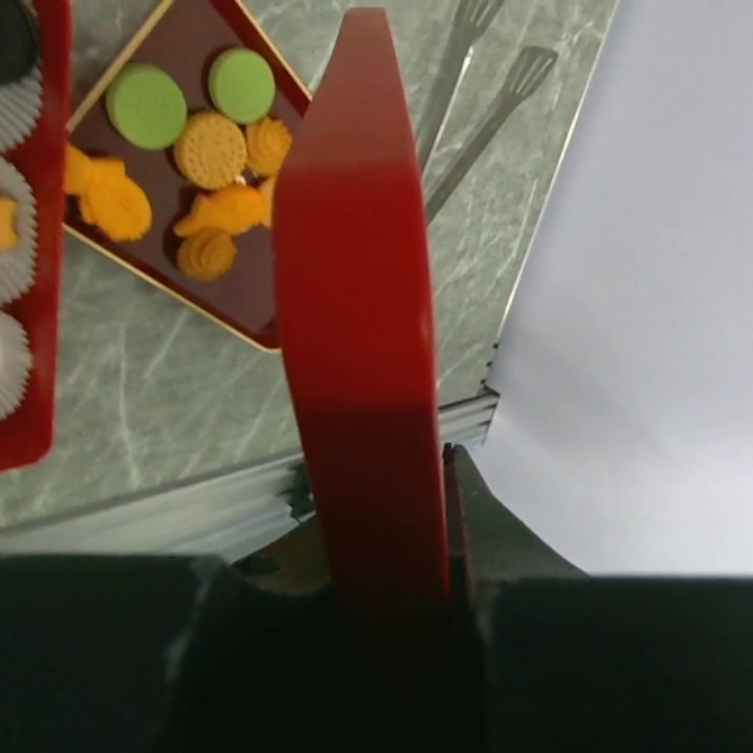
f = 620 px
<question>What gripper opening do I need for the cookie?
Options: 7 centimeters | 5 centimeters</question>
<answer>5 centimeters</answer>
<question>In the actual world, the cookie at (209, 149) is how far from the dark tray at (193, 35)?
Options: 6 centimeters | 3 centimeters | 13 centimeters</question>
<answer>6 centimeters</answer>
